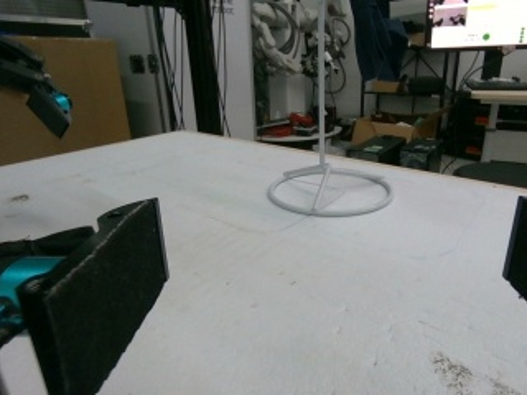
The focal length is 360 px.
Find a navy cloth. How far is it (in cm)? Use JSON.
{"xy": [379, 32], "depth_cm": 25.9}
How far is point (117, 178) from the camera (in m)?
0.462
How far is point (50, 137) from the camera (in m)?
1.717
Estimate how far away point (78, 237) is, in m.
0.283
